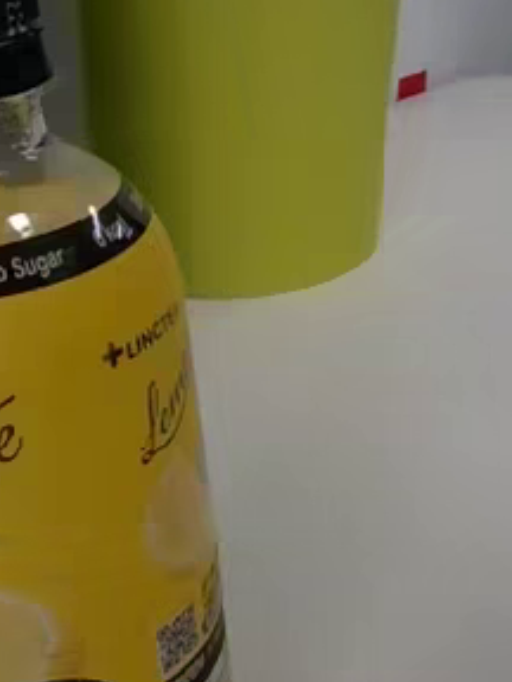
Along the viewing direction, how far away is pixel (285, 249)?
=> About 51.3 cm.
dist pixel (477, 22) to the PET bottle at (27, 465)?
=> About 82.0 cm.
between pixel (456, 408) and the PET bottle at (27, 465) which is further from camera
=> Pixel (456, 408).
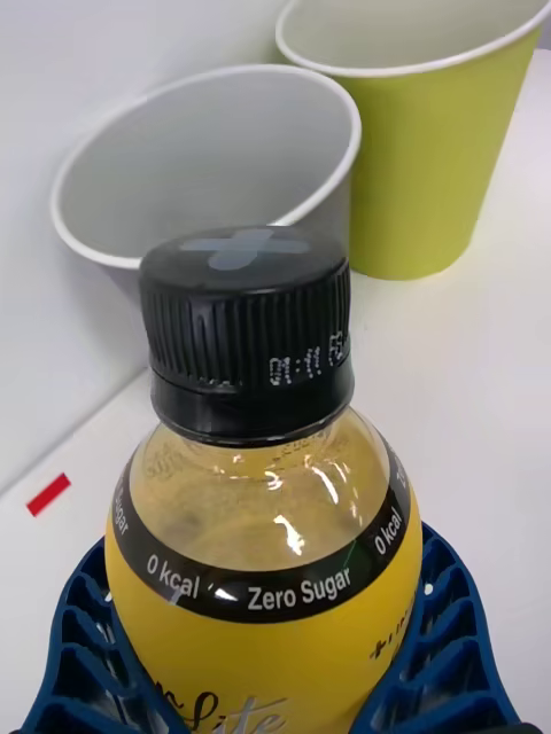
Along the viewing direction, how far away is pixel (82, 531)?
=> About 42.5 cm.
dist pixel (417, 205) to pixel (534, 420)?
=> About 21.5 cm.
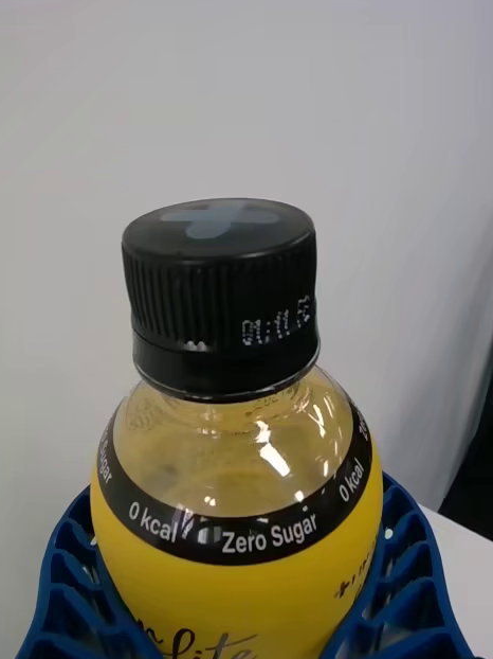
Along the viewing direction, how far away is pixel (15, 357)?
=> About 25.3 cm.
dist pixel (119, 108) to pixel (416, 104)?
=> About 35.1 cm.
